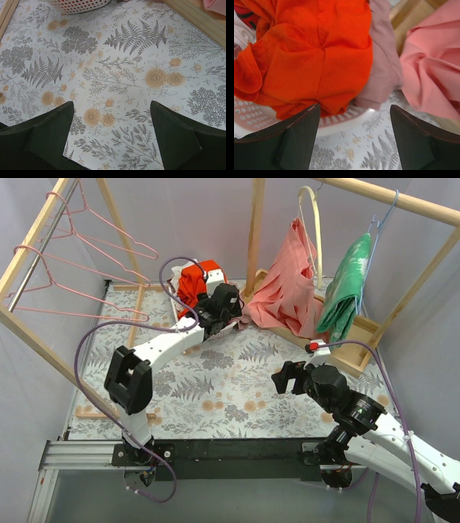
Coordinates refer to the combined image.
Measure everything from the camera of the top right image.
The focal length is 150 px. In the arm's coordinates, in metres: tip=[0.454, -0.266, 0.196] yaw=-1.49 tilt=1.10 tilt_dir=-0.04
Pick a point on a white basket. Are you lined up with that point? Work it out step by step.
White basket: pixel (253, 119)
Spot straight below the gripper: (340, 114)
Error right in the picture ≈ -0.133 m
Error up in the picture ≈ -0.010 m
Picture right, in the arm's axes = (cos(yaw), sin(yaw)) = (cos(-1.49), sin(-1.49)) = (0.081, -0.997)
Picture up, in the arm's axes = (-sin(yaw), cos(yaw)) = (0.997, 0.081)
Move = error right × picture right + error up × picture up = -0.133 × (0.081, -0.997) + (-0.010) × (0.997, 0.081) = (-0.021, 0.132) m
Goal = tip + move = (0.454, -0.266) + (-0.021, 0.132) = (0.433, -0.134) m
Length of the move = √((-0.021)² + 0.132²) = 0.134 m
Lined up (within 0.02 m)? 0.134 ≥ 0.02, so no
